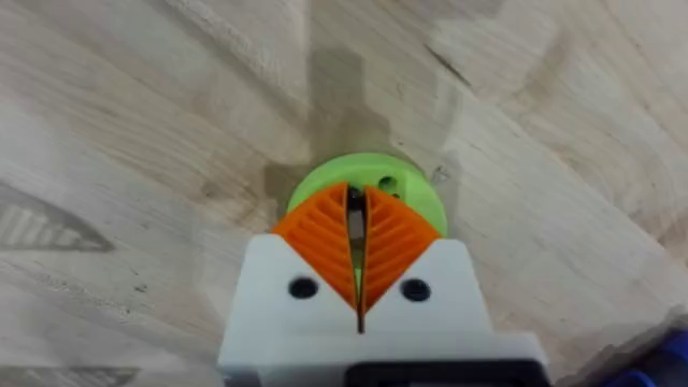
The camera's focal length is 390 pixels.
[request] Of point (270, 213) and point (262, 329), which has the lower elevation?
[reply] Point (270, 213) is lower.
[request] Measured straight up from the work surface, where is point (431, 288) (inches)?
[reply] It's 4.6 inches up.
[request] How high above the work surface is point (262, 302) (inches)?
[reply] It's 4.5 inches up.
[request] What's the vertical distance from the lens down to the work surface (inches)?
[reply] The camera is at 7.7 inches.
